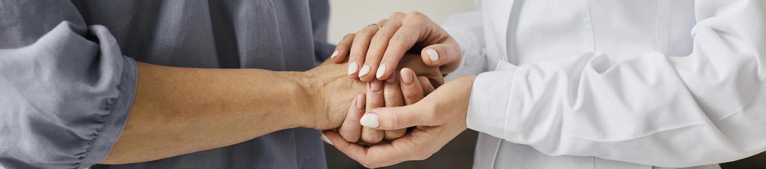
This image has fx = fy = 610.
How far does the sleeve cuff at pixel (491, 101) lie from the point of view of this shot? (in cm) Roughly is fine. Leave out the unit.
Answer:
65
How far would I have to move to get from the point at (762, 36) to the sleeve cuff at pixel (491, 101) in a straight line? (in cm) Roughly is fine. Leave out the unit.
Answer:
26
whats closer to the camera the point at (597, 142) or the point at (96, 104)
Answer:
point at (96, 104)
